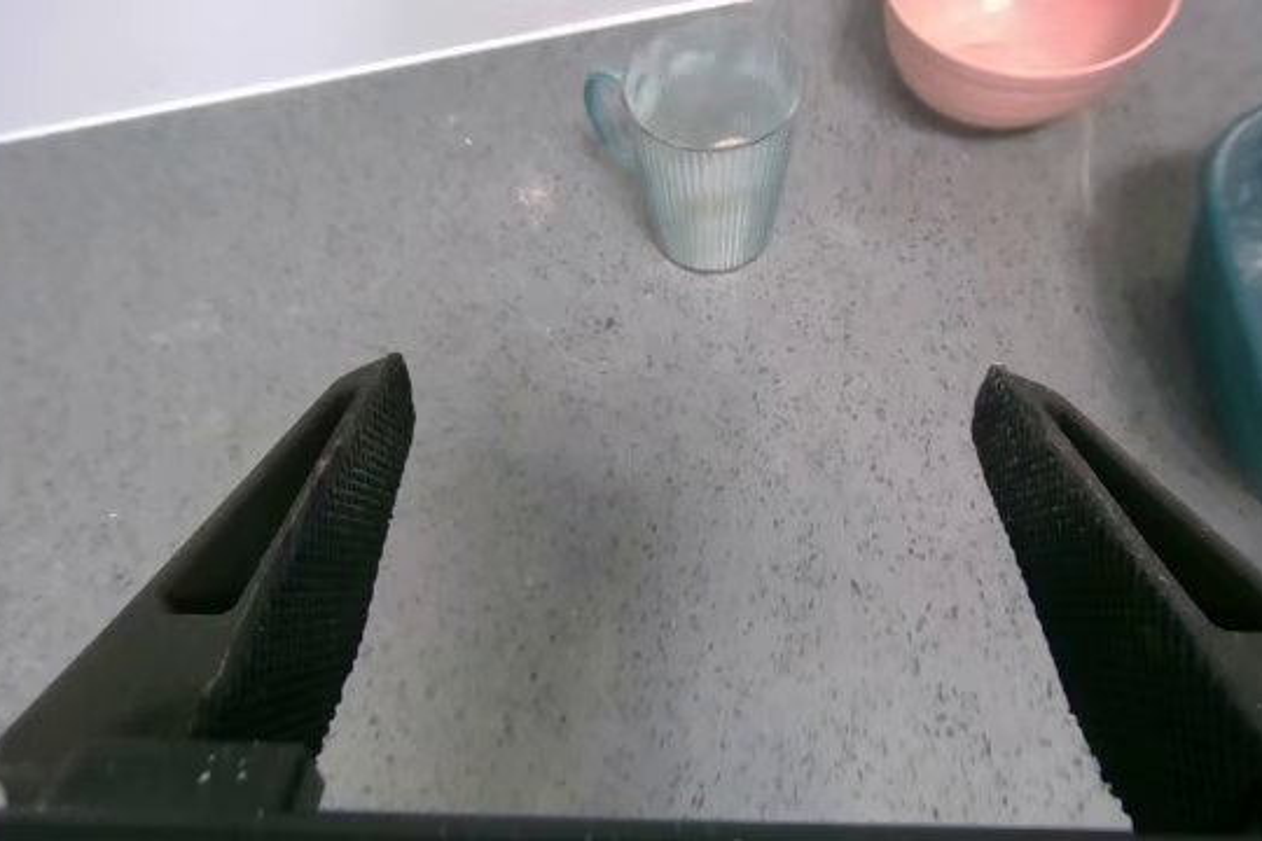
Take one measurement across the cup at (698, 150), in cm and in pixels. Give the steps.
Physical size ≈ 8.3 cm
Opposite edges: (644, 181), (799, 96)
Apparent size = √((799 - 644)² + (181 - 96)²) = 177 px
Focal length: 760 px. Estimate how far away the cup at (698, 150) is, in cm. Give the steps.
Distance = focal length × physical size / apparent size = 760 × 8.3 / 177 = 35.6 cm
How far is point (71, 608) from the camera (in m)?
0.389
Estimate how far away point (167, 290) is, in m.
0.467
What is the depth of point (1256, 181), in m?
0.364
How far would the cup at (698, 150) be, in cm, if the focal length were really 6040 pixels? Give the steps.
Distance = focal length × physical size / apparent size = 6040 × 8.3 / 177 = 283.2 cm
